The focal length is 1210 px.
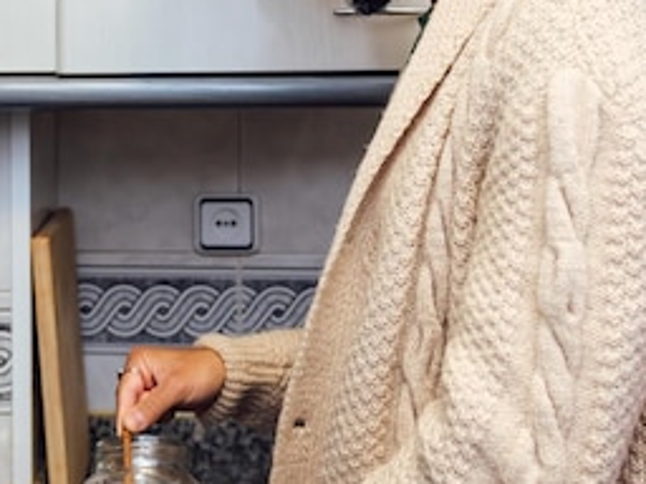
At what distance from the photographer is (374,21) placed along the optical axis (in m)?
1.25

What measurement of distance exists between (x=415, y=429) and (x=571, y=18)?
11.1 inches

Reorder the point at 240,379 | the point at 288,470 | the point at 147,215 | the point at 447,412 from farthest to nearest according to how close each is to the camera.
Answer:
the point at 147,215, the point at 240,379, the point at 288,470, the point at 447,412

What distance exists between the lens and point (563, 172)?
72 cm

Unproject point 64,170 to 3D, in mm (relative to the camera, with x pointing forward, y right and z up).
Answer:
(1612, -346, 97)

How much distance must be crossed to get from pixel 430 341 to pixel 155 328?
33.2 inches

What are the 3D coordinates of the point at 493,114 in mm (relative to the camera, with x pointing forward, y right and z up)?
(785, 111, 83)

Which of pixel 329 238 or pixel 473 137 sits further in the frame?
pixel 329 238

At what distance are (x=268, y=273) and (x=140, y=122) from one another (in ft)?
0.87

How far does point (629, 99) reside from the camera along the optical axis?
2.37 ft

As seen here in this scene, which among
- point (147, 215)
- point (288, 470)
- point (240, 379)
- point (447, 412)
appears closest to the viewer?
point (447, 412)

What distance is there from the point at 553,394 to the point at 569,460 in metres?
0.04

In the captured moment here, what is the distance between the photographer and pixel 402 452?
2.60 feet

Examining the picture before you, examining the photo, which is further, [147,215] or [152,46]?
[147,215]

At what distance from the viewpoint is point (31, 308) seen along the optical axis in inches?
56.6

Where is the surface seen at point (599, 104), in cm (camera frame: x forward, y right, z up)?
(72, 17, 8)

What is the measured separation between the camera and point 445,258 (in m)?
0.82

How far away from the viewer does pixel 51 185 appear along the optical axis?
1584mm

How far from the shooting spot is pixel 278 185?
161cm

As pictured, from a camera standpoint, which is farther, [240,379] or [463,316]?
[240,379]

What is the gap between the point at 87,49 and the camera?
124 centimetres

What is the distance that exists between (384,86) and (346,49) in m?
0.06

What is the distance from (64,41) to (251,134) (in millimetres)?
410
